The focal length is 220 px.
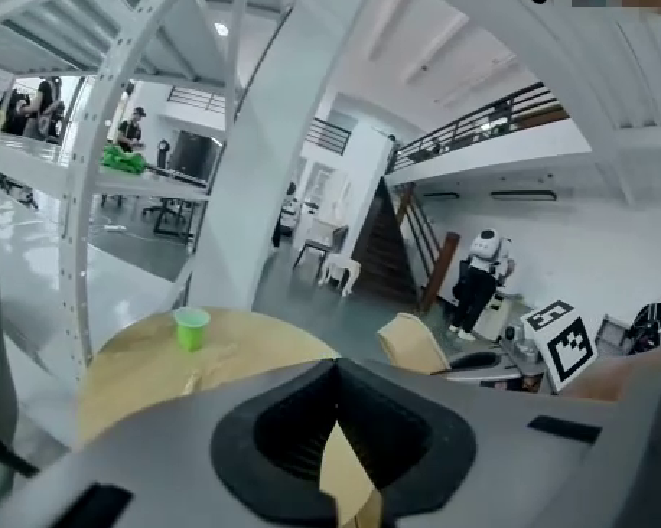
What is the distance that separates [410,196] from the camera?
4573 mm

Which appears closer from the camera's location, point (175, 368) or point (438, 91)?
point (175, 368)

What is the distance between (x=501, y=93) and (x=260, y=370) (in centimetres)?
634.4

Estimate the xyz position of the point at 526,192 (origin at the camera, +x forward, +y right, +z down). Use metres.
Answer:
(2.503, 2.922, -1.038)

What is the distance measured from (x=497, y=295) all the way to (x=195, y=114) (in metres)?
7.702

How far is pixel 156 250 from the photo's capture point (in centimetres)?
194.9

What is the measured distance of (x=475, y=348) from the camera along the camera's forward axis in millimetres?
2403

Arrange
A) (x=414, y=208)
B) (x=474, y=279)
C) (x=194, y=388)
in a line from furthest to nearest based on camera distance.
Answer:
1. (x=414, y=208)
2. (x=474, y=279)
3. (x=194, y=388)

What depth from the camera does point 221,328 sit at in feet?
1.781

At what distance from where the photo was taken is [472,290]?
8.676 ft

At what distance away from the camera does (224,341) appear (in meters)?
0.503

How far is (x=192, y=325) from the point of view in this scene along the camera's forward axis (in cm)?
40.7

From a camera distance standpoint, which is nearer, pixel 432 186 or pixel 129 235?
pixel 129 235

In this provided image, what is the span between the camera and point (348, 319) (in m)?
2.161

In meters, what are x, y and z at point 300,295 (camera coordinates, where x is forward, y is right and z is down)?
(2.345, -0.321, 0.339)

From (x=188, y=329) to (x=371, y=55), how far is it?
716.3cm

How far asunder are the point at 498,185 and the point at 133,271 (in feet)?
15.746

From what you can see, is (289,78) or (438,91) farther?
(438,91)

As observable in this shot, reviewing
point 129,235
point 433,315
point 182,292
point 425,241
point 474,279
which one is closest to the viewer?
point 182,292

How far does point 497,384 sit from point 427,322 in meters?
2.953

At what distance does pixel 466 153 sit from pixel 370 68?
4.099 m

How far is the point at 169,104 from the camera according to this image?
4.269 meters

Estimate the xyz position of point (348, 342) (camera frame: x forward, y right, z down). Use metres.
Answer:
(1.750, 0.149, 0.654)
